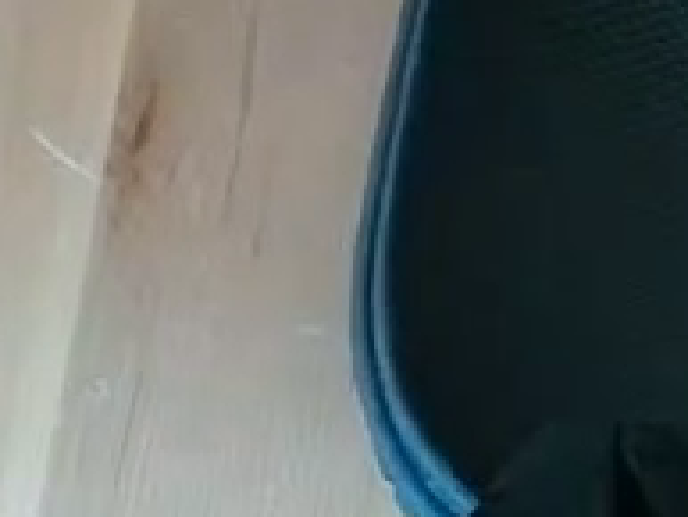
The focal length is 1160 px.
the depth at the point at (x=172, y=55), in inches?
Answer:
~6.4 inches
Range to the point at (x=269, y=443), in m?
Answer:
~0.147 metres
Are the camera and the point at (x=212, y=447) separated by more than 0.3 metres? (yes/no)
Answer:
no
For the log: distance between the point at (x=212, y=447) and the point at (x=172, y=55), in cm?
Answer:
~5.4 centimetres
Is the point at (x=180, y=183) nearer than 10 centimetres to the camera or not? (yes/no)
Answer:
no
